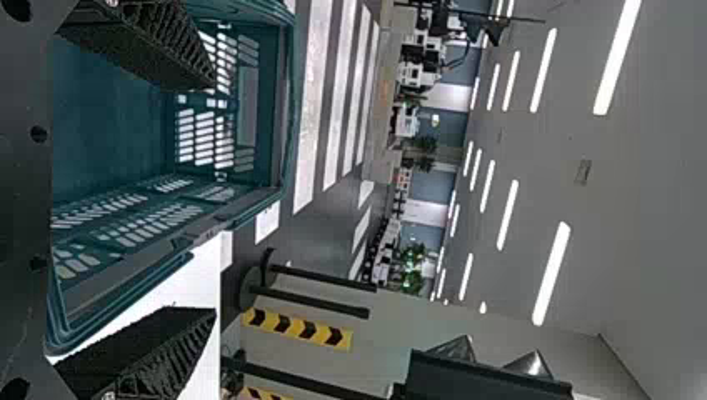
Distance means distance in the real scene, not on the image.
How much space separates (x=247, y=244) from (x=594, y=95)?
3.730m

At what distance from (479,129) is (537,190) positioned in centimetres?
636.8

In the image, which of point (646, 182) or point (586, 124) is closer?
point (646, 182)

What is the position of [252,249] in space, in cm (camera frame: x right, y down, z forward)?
(-72.0, 36.2, 257.5)

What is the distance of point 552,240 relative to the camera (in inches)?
162.78

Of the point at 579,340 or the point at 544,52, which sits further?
the point at 544,52

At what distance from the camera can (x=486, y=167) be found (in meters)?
8.917

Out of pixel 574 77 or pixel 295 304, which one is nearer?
pixel 295 304

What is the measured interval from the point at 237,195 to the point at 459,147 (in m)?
13.716

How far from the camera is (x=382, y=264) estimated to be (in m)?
9.732

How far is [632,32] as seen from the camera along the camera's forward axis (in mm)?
3207

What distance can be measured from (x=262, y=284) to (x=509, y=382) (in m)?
1.846

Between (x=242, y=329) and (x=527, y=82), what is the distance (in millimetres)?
6332

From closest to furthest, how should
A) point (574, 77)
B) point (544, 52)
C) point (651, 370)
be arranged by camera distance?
point (651, 370)
point (574, 77)
point (544, 52)

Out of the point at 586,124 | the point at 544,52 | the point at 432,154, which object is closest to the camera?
the point at 586,124

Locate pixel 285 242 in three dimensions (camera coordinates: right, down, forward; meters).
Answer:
(-0.606, 0.395, 3.240)

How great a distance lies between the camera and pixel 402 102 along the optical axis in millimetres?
8949

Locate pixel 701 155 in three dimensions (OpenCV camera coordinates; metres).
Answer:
(2.117, -0.260, 2.186)

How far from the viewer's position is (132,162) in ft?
1.310

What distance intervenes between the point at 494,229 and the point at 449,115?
7.264m

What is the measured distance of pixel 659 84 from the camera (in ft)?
8.837

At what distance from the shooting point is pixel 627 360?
2.486 metres

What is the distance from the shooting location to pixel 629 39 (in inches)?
127.10
